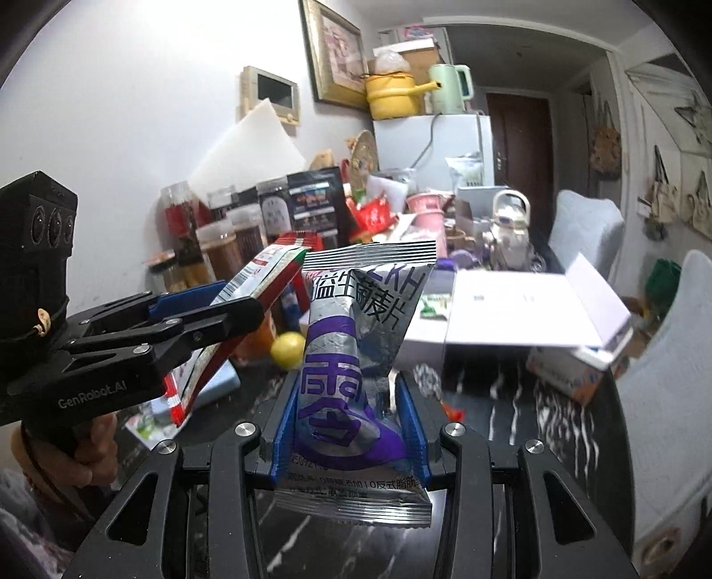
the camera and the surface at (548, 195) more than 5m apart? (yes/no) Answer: no
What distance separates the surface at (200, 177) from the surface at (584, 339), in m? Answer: 0.704m
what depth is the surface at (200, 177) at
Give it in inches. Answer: 17.9in
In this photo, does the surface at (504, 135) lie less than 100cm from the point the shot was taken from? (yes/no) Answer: no
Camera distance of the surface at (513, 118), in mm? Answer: 2576mm
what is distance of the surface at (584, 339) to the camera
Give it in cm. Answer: 25.2cm
